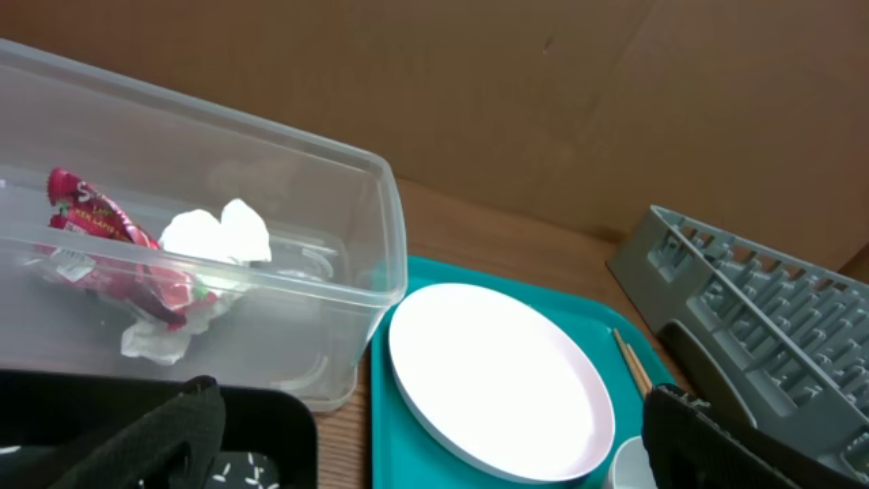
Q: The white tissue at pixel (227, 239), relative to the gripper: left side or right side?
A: left
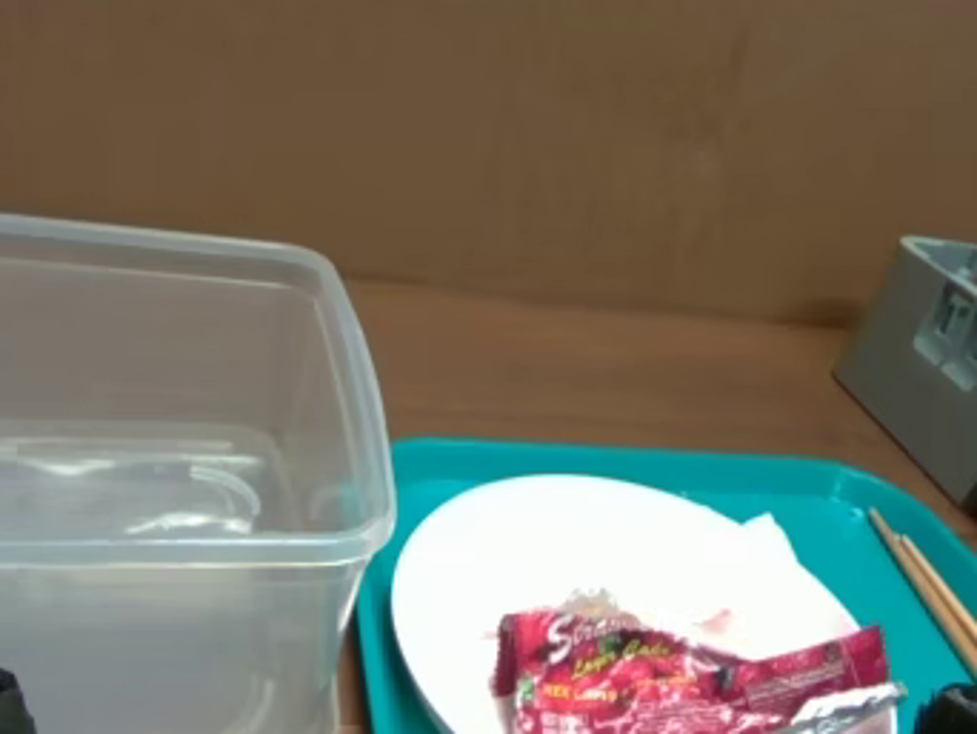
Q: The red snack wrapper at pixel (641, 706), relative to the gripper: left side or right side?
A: right
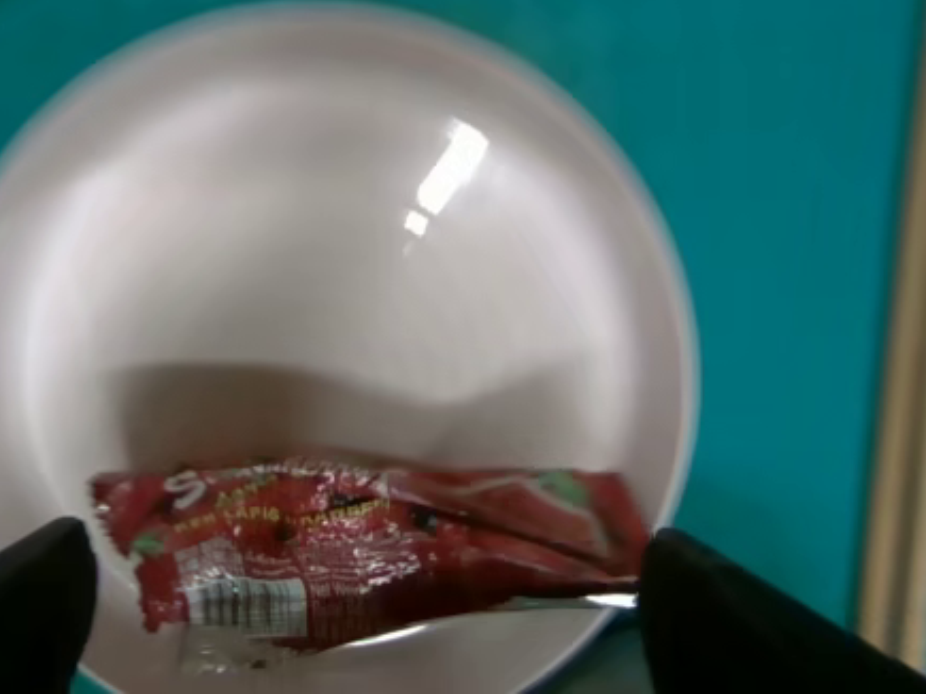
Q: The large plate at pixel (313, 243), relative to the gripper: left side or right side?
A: left
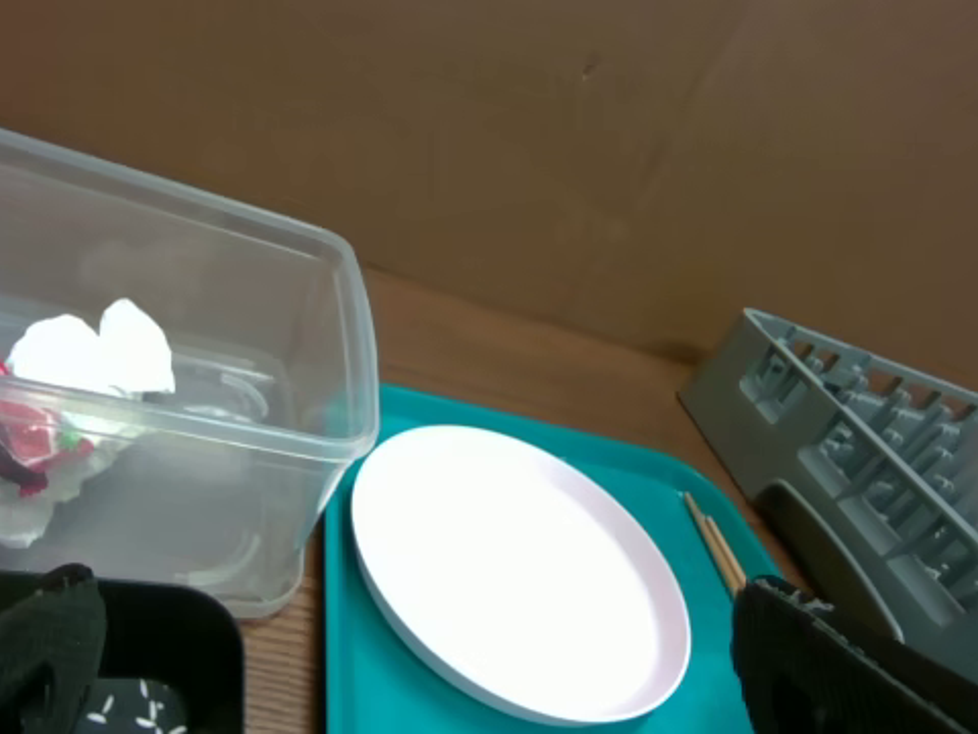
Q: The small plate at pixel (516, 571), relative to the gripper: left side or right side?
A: right
